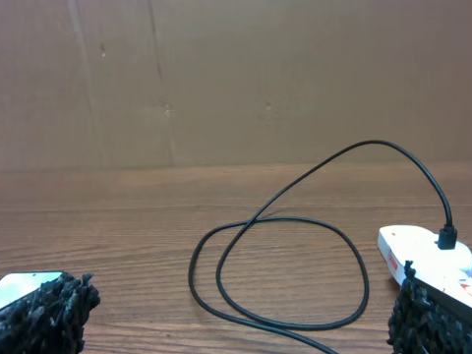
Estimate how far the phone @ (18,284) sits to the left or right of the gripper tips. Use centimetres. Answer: 25.3 to the left
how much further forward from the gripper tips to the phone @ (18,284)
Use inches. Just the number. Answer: 7.7
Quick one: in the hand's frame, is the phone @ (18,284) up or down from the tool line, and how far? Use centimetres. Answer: 18.6 down
